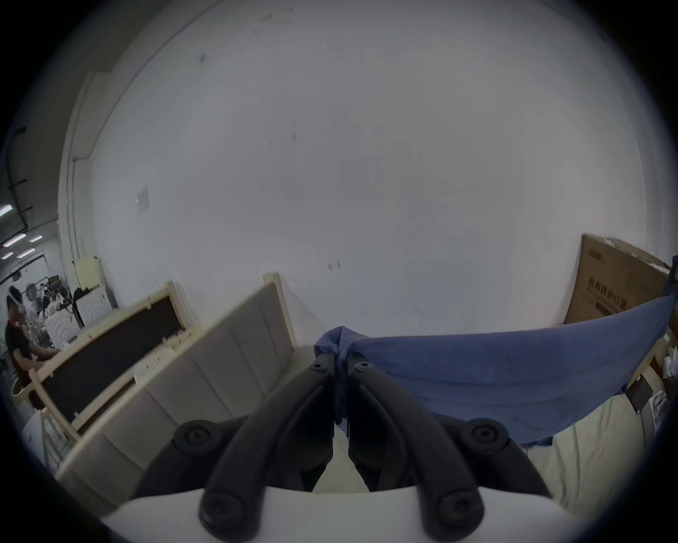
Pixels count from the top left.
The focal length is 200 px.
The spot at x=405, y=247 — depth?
Estimated at 70.0 cm.
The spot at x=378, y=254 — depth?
Estimated at 73.2 cm.
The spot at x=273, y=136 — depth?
Estimated at 65.7 cm.
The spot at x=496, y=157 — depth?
Estimated at 49.7 cm.
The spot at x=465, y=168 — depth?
Estimated at 54.7 cm.
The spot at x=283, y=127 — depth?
Estimated at 63.6 cm.
